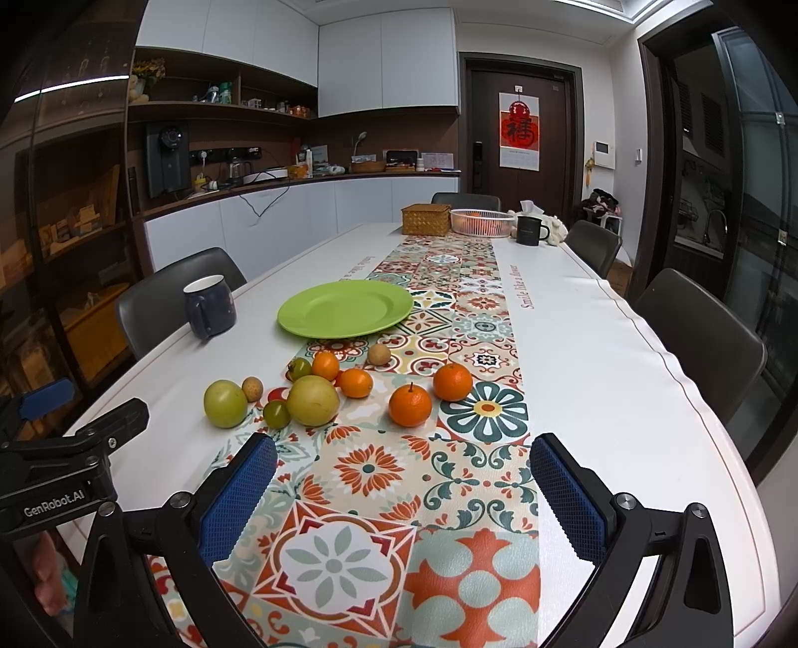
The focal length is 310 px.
The z-distance from the camera to the dark blue mug at pixel <209, 298> is 42.0 centimeters.
A grasp on the orange at pixel <411, 404> requires a jaw opening of about 4.0 centimeters.
The large yellow-green fruit at pixel <225, 401> appears at a camera distance of 26.6 centimeters.
In this image, the depth of the orange at pixel <411, 404> is roughly 27.4 centimeters.
